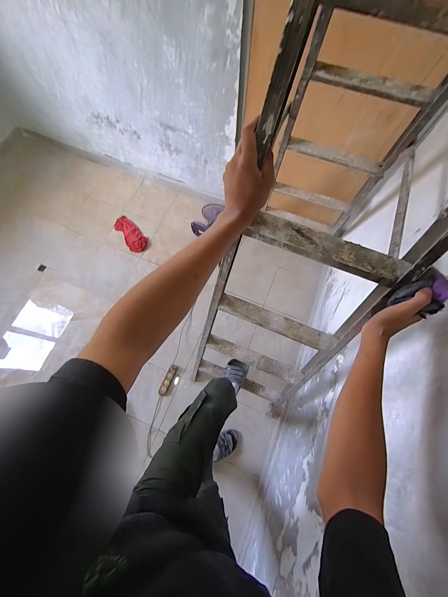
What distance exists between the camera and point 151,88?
1.133 metres

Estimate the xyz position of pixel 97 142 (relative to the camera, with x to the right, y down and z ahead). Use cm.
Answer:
(-82.1, -101.4, 156.7)

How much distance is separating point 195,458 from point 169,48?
57.30 inches

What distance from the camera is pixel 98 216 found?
161.4 cm

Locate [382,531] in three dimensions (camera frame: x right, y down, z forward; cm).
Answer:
(18.7, 27.5, 28.5)

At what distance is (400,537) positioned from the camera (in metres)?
0.416

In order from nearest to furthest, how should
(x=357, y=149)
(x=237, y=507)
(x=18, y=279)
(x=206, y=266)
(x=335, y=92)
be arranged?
(x=206, y=266) < (x=335, y=92) < (x=357, y=149) < (x=237, y=507) < (x=18, y=279)

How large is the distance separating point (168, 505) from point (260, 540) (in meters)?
0.745

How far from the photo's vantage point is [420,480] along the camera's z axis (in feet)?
1.376

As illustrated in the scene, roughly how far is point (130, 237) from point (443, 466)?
167.7cm

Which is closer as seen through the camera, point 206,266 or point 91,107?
point 206,266

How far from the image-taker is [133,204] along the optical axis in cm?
165.2

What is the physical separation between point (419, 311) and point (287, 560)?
32.69 inches

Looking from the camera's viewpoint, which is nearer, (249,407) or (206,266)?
(206,266)

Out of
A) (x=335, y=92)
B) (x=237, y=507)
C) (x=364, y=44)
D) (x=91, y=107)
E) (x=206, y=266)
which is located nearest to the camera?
(x=206, y=266)

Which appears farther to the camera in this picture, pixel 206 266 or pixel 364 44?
pixel 364 44

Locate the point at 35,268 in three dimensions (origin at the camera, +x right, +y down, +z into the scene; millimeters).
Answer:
(-1188, -190, 1520)

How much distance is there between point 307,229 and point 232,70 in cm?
93.4

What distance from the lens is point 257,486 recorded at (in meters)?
1.195

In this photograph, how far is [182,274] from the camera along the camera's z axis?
309mm

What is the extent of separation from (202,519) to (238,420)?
0.825m

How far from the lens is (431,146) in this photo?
849 millimetres

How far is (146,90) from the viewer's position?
1.147 meters
